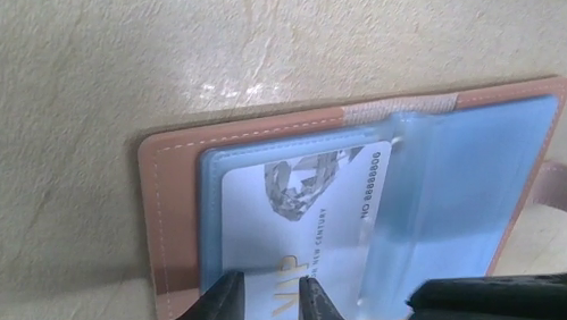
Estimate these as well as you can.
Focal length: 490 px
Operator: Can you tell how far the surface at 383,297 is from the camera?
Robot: It's roughly 7.6 inches from the lens.
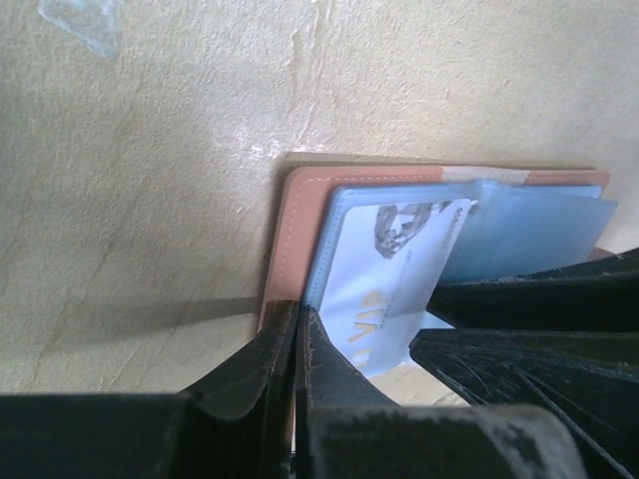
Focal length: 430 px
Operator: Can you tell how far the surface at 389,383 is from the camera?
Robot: It's roughly 8.7 inches from the lens.
